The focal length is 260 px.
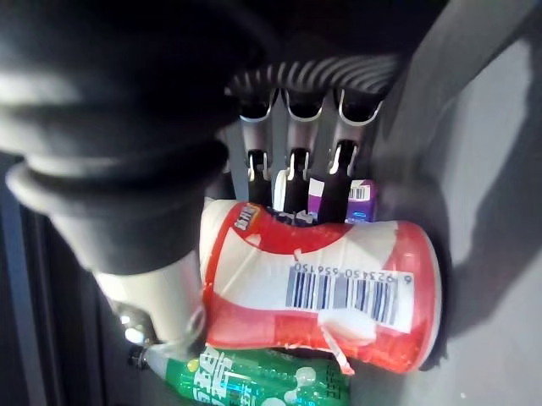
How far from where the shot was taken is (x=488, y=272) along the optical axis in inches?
2.68

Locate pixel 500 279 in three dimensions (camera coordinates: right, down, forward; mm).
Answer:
(59, 17, 63)

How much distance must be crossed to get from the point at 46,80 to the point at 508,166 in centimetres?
9.6

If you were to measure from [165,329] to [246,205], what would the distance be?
0.058 meters

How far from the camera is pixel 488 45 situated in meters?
0.073

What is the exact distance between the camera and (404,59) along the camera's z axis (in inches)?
2.53

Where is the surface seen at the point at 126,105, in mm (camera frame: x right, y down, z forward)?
(-22, -17, 40)

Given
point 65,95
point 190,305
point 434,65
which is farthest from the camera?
point 434,65

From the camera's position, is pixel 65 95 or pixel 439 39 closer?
pixel 65 95

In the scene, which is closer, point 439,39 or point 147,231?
point 147,231

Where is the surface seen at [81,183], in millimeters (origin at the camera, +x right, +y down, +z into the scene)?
(-34, -5, 47)

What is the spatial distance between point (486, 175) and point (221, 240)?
0.291ft

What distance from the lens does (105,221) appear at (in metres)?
0.053

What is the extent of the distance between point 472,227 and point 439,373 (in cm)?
5.4

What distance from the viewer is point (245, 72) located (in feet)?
0.206

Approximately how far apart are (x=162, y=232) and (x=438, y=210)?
9.9cm

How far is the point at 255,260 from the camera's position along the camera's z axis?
0.334 ft

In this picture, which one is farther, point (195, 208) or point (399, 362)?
point (399, 362)

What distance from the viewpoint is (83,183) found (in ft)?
0.155

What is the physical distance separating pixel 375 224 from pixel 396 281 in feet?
0.085

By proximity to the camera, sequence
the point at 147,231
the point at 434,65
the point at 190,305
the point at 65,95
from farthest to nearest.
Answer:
1. the point at 434,65
2. the point at 190,305
3. the point at 147,231
4. the point at 65,95

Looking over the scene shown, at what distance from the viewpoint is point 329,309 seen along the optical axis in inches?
3.72

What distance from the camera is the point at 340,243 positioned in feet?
0.337
